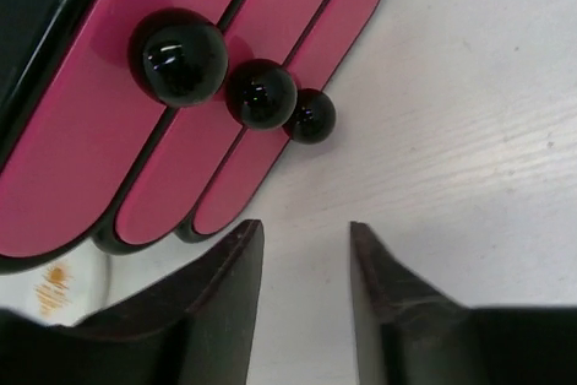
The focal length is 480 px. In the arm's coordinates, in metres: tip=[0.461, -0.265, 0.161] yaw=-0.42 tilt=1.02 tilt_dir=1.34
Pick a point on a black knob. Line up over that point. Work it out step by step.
Black knob: pixel (177, 47)
Where the gripper would land: (383, 229)
Error right in the picture ≈ -0.033 m
Error up in the picture ≈ 0.055 m
Picture right, in the arm's axes = (cos(yaw), sin(yaw)) = (cos(-0.42), sin(-0.42)) = (0.913, -0.408)
Picture up, in the arm's axes = (-sin(yaw), cos(yaw)) = (0.408, 0.913)
Move = error right * picture right + error up * picture up = -0.033 * (0.913, -0.408) + 0.055 * (0.408, 0.913) = (-0.008, 0.064) m
New position = tip + move = (0.461, -0.265) + (-0.008, 0.064) = (0.453, -0.201) m
Distance to move = sqrt((-0.008)^2 + 0.064^2) = 0.064 m
Lined up to begin with (within 0.02 m)? 0.064 >= 0.02, so no
